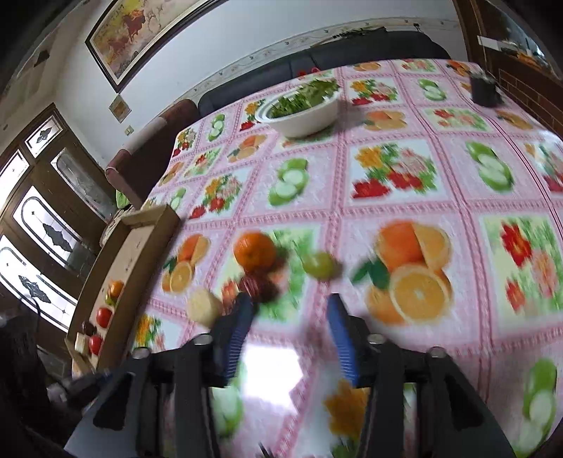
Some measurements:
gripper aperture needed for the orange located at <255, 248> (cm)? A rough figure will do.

4 centimeters

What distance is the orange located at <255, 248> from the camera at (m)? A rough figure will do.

0.18 meters

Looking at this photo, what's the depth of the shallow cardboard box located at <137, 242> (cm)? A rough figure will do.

34 centimeters

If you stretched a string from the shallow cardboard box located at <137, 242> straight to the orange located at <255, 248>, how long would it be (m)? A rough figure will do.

0.31 meters

